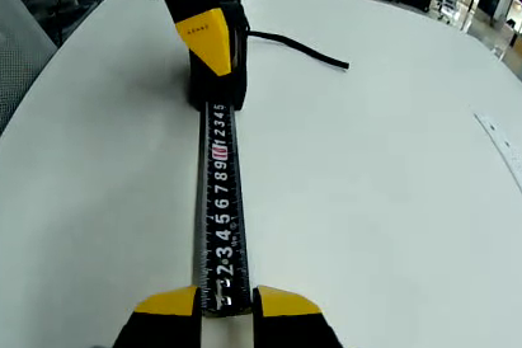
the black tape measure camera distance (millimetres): 116
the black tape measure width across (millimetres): 23
